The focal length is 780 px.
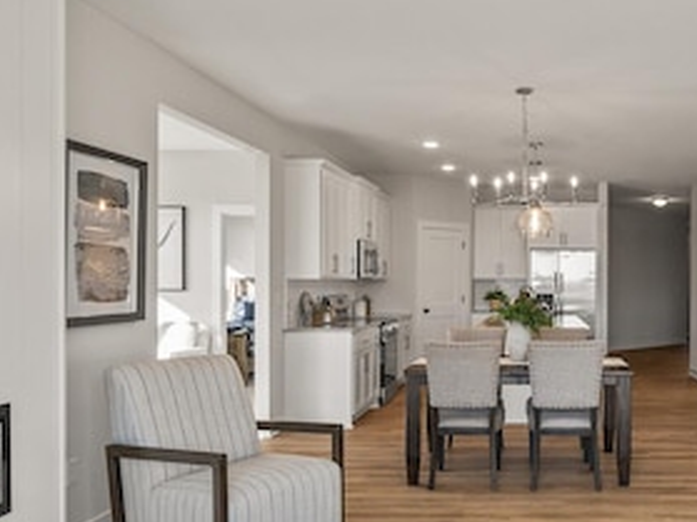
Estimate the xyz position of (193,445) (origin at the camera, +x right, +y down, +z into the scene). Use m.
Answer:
(-0.65, 0.83, 3.72)

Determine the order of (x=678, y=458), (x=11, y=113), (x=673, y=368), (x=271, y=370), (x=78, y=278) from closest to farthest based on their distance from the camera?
1. (x=11, y=113)
2. (x=78, y=278)
3. (x=678, y=458)
4. (x=271, y=370)
5. (x=673, y=368)

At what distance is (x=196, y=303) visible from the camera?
8.99 metres

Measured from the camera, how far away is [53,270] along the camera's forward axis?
3.56m

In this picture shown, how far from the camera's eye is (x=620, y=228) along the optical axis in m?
12.6

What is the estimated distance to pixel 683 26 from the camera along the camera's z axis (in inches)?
149

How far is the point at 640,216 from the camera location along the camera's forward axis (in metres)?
12.7

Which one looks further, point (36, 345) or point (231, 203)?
point (231, 203)

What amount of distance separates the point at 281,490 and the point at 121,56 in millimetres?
2421

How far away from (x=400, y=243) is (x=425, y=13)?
613 centimetres

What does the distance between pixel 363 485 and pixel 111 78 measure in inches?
107

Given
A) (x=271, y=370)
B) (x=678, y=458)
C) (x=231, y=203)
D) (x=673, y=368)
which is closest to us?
(x=678, y=458)

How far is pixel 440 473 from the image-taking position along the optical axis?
5.18 metres

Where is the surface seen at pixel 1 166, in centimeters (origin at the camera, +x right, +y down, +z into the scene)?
(-124, -35, 330)

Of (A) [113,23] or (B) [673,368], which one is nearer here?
(A) [113,23]

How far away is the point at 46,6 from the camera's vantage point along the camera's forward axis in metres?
3.56

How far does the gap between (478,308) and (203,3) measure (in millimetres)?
6798

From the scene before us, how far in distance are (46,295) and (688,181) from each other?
8.28m

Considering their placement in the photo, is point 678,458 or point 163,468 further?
point 678,458

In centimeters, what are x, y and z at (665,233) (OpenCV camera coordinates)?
(552, -49, 1287)

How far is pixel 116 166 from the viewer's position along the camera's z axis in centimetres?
434

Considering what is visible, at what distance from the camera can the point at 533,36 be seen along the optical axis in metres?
4.13

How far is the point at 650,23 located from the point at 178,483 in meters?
3.09
